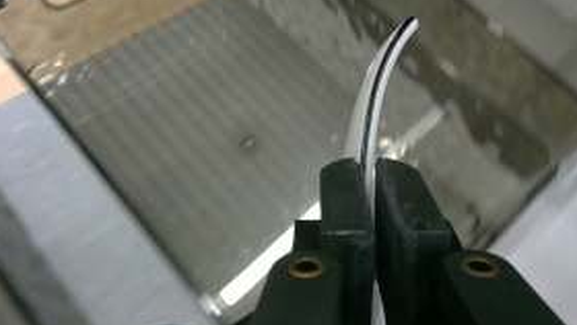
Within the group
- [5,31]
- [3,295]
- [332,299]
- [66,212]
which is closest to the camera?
[332,299]

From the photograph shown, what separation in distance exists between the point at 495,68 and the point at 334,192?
0.19 m

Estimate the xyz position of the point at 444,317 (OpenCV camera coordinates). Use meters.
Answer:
(0.026, 0.026, 0.073)

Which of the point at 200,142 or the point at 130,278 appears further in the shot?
the point at 200,142

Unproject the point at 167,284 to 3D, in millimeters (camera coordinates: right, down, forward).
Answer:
(-60, 62, 232)

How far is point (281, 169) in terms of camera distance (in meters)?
0.26

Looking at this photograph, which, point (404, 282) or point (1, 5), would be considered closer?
point (404, 282)

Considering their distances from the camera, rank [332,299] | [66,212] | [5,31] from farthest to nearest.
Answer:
[5,31] → [66,212] → [332,299]

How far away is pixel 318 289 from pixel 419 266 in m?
0.02

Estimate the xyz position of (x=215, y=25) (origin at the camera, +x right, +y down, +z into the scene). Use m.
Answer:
(-0.049, -0.094, 0.314)

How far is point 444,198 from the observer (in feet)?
0.84

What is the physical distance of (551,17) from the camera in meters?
0.34

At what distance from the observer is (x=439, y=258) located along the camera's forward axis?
7.5cm

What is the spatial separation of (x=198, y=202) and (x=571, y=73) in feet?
0.92

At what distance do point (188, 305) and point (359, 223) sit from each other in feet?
0.56

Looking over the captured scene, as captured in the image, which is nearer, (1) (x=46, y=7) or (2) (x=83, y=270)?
(2) (x=83, y=270)

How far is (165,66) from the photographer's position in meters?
0.29

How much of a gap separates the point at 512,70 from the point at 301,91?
12.6cm

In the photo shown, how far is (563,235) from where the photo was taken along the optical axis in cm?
25.2

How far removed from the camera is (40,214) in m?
0.25

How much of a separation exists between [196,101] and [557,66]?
26.0 cm

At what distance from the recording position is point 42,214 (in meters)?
0.25

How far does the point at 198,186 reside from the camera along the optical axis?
25.7 centimetres
